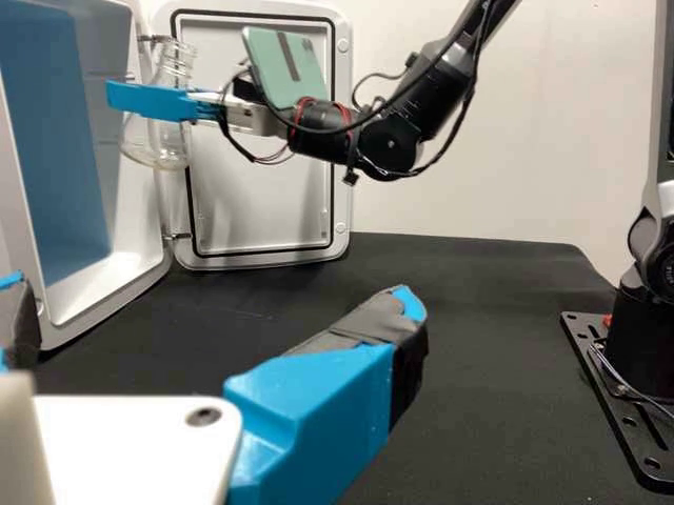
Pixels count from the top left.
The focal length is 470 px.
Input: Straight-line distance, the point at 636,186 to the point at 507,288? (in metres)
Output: about 0.337 metres
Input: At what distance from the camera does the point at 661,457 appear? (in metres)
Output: about 0.340 metres
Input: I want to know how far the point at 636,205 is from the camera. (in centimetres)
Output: about 79.7 centimetres
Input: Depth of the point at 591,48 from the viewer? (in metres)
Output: about 0.730 metres
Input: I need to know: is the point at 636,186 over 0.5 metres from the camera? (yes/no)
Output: yes
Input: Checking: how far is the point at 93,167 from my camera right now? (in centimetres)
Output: about 64.0 centimetres
